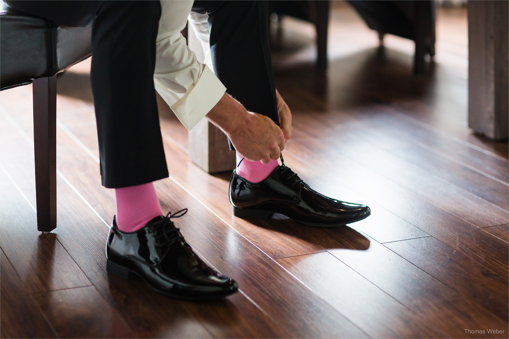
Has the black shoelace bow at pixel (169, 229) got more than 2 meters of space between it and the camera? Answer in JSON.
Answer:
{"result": false}
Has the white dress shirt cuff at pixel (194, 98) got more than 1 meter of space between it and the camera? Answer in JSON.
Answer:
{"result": true}
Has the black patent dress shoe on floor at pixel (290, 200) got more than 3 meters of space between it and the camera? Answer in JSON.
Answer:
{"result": false}
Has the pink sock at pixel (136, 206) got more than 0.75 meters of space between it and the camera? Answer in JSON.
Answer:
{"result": true}
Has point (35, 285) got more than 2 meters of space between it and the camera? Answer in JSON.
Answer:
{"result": false}
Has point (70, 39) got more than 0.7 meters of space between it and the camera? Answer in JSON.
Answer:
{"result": true}
